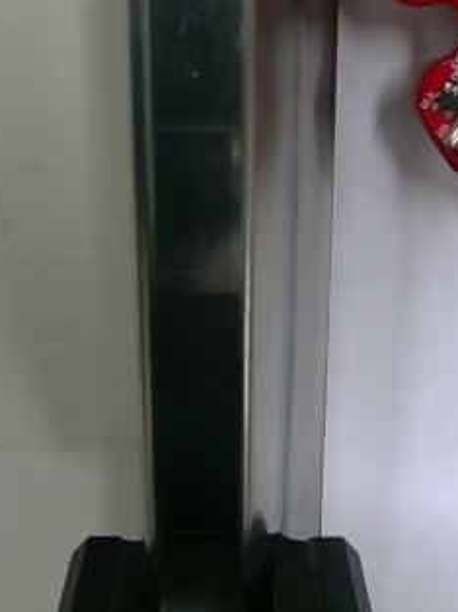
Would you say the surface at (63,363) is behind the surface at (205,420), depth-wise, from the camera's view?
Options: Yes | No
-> Yes
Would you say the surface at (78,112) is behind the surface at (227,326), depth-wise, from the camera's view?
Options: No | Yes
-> Yes
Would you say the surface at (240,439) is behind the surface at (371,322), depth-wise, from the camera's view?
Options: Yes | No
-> No
